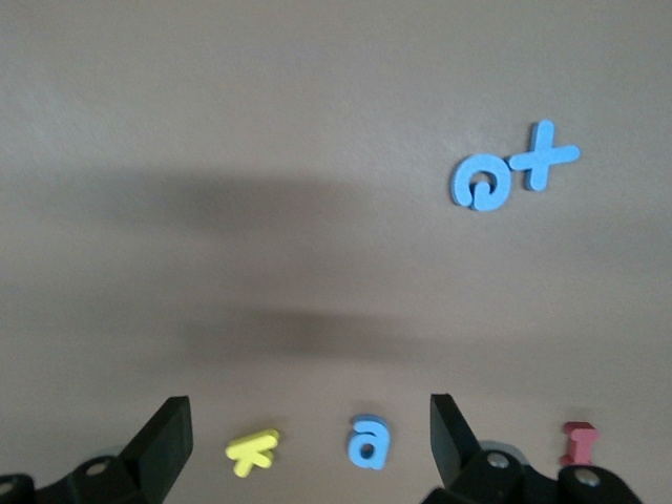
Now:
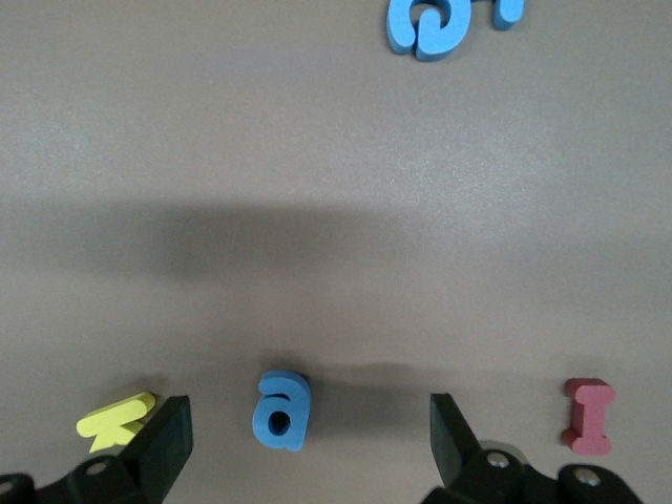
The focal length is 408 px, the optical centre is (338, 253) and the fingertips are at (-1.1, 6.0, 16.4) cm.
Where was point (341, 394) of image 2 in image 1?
[410, 431]
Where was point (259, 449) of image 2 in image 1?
[352, 467]
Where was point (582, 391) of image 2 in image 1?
[575, 432]
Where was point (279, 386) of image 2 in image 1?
[368, 427]
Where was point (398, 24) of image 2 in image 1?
[460, 190]
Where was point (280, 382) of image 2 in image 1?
[369, 424]
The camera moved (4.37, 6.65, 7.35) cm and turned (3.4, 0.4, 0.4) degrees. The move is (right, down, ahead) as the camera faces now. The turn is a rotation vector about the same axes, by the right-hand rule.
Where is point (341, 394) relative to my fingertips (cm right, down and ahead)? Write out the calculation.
In image 1: (410, 431)
Lens distortion: small
With the camera's turn undone = (410, 431) rotated by (-3.4, -0.4, -0.4) degrees = (410, 460)
Parallax in x = 410 - 341 = 69 px
Pixels from centre = 410 - 338 = 72 px
Depth = (focal length * move right - pixels from centre * move ahead) / parallax = (408 * 4.37 - 72 * 7.35) / 69 = (1782.96 - 529.2) / 69 = 1253.76 / 69 = 18.2 cm
Right of the camera = (x - centre x) * depth / focal length = (341 - 338) * 18.2 / 408 = 0.1 cm
Down from the camera = (y - centre y) * depth / focal length = (394 - 253) * 18.2 / 408 = 6.3 cm
Offset = (right, down, depth) - fingertips = (0.1, 6.3, 18.2) - (-1.1, 6.0, 16.4) = (1.2, 0.3, 1.8) cm
Is that point where the fingertips would close? no
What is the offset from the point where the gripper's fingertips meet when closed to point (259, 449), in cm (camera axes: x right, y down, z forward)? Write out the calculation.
In image 1: (352, 467)
Lens distortion: small
With the camera's turn undone = (352, 467) rotated by (-3.4, -0.4, -0.4) degrees = (351, 499)
Parallax in x = 351 - 259 = 92 px
Pixels from centre = 351 - 338 = 13 px
Depth = (focal length * move right - pixels from centre * move ahead) / parallax = (408 * 4.37 - 13 * 7.35) / 92 = (1782.96 - 95.55) / 92 = 1687.41 / 92 = 18.3 cm
Right of the camera = (x - centre x) * depth / focal length = (259 - 338) * 18.3 / 408 = -3.5 cm
Down from the camera = (y - centre y) * depth / focal length = (449 - 253) * 18.3 / 408 = 8.8 cm
Offset = (right, down, depth) - fingertips = (-3.5, 8.8, 18.3) - (-1.1, 6.0, 16.4) = (-2.4, 2.8, 1.9) cm
Is that point where the fingertips would close? no
